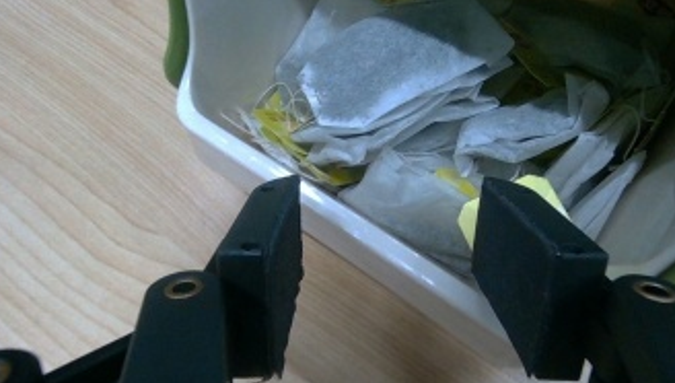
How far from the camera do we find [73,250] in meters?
0.18

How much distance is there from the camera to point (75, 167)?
0.20m

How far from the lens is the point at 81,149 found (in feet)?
0.68

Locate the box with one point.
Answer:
(250, 167)

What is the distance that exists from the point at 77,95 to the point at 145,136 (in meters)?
0.05

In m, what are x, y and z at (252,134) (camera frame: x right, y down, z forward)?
(-0.032, -0.021, 0.166)

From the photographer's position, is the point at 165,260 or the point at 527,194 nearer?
the point at 527,194

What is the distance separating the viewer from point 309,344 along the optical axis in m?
0.16

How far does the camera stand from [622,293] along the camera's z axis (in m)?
0.07

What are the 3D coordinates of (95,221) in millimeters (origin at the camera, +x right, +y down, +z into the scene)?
(-100, 12, 185)

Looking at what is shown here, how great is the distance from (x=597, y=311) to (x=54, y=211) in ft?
0.65

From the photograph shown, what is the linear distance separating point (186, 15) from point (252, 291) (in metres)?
0.07

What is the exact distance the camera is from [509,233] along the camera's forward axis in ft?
0.28

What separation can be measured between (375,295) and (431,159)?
0.184 feet

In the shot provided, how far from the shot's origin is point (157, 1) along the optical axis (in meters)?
0.28

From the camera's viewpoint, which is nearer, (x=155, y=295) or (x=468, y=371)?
(x=155, y=295)

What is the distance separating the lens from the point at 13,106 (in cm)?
22.2
